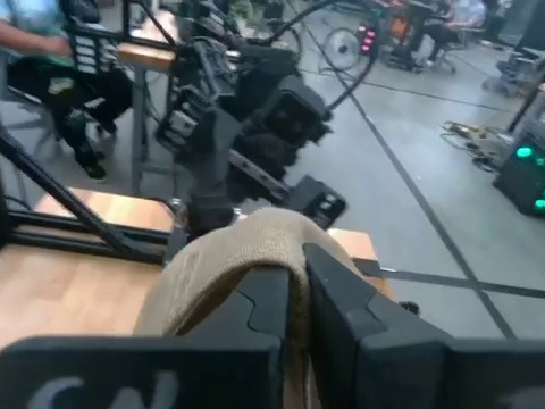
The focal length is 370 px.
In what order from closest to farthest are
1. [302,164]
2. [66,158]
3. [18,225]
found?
1. [18,225]
2. [66,158]
3. [302,164]

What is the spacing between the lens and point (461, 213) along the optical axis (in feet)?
9.484

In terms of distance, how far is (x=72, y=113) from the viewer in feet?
6.850

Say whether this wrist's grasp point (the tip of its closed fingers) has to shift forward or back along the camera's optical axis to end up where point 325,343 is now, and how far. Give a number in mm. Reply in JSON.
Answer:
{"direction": "back", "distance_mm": 34}

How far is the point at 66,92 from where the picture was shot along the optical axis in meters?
2.008

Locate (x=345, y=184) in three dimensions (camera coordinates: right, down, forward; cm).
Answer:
(56.2, -15.4, 290.2)

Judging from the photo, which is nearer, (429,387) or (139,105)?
(429,387)

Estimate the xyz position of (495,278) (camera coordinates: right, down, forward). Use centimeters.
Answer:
(136.0, 45.5, 232.3)

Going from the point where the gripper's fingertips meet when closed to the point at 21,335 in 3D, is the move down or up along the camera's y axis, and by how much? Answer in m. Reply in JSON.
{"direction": "down", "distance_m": 0.180}

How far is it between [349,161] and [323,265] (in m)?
3.223

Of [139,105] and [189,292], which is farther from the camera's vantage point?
[139,105]

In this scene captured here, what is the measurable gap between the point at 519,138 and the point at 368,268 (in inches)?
127.63

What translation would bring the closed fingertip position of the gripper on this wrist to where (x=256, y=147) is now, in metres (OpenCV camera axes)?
(-0.020, -0.073, 0.240)

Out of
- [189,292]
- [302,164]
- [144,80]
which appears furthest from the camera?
[302,164]

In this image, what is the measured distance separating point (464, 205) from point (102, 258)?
116.67 inches

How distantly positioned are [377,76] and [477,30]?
1.397m

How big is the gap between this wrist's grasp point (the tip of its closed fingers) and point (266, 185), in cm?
24.1

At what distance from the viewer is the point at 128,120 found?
9.345 feet

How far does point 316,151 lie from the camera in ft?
10.726

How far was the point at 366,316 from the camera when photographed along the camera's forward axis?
0.065 metres

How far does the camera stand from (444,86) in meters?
5.393

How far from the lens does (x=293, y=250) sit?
98 millimetres

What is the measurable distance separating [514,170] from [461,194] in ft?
1.743

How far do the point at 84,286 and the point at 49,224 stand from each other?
172 millimetres

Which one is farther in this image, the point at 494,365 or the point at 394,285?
the point at 394,285

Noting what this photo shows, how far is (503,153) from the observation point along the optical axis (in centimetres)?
385.7

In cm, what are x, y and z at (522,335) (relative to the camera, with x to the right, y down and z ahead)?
(129.7, 68.1, 197.8)
